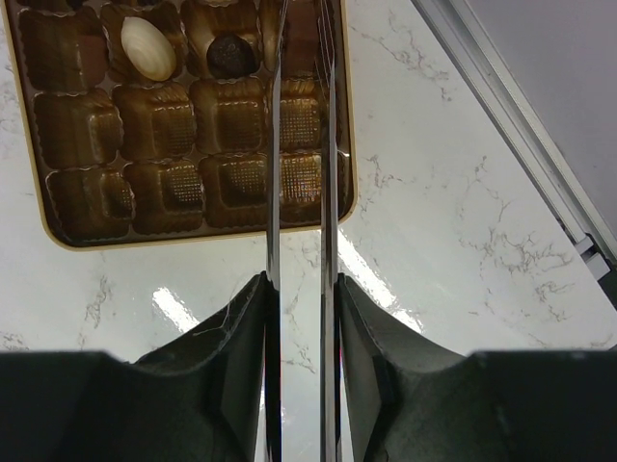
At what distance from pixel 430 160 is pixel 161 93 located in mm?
191

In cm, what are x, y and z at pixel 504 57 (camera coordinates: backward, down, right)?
(-30.6, -14.4, 16.3)

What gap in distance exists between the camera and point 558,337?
0.31 m

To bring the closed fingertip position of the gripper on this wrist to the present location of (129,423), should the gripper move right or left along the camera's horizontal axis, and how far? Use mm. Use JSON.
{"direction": "left", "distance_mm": 17}

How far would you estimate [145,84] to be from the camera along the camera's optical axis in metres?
0.22

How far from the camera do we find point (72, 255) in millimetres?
269

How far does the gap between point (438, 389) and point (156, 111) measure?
0.831 feet

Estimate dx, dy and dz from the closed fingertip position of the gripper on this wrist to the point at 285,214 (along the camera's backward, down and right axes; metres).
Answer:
(-0.094, -0.032, -0.011)

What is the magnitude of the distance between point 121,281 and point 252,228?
0.12 metres

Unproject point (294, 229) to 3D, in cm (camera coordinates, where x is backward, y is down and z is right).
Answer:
(-22.2, -0.1, -0.7)

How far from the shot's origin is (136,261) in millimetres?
273

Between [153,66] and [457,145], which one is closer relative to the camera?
[153,66]

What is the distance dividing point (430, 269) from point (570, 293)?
12.2 centimetres

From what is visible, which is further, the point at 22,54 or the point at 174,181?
the point at 174,181

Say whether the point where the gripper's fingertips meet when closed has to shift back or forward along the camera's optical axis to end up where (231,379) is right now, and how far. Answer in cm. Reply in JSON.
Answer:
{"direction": "back", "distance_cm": 7.4}

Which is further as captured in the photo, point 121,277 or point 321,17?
point 121,277

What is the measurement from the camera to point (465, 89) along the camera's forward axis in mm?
275

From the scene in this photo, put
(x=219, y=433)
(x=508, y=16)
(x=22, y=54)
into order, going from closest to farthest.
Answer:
1. (x=219, y=433)
2. (x=22, y=54)
3. (x=508, y=16)

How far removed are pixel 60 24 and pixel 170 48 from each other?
0.192 ft

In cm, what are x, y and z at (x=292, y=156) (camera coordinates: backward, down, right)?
(-26.0, -5.2, -1.0)

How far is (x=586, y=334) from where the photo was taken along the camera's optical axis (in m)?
0.31

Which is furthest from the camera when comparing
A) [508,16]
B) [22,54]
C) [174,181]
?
[508,16]

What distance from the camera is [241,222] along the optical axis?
9.11 inches

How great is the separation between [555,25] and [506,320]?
21.8 cm

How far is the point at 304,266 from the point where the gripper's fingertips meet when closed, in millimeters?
135

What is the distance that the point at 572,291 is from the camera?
0.30 meters

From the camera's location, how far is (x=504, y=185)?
287mm
